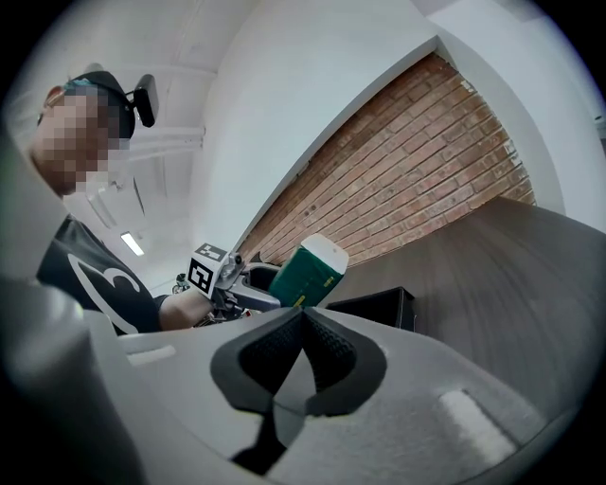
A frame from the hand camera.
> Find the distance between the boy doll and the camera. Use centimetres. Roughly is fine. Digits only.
Not in frame.
> From the camera, how far is the point at (209, 154), in centimetres? Roughly is fine. Digits only.
127
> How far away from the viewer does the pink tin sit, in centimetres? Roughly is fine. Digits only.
No pink tin in this image.
